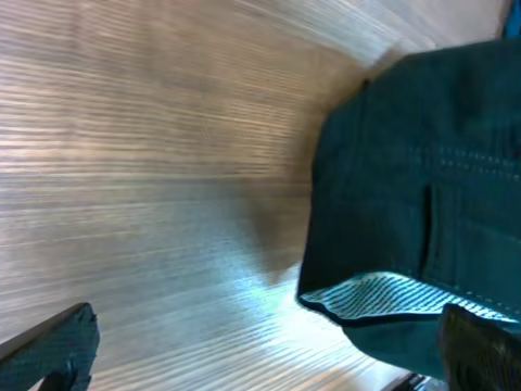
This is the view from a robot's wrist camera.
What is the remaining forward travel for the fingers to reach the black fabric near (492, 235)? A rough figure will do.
Roughly 0.07 m.
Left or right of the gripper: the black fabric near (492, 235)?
Right.
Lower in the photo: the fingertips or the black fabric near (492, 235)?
The fingertips.
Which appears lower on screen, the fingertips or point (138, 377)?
Point (138, 377).
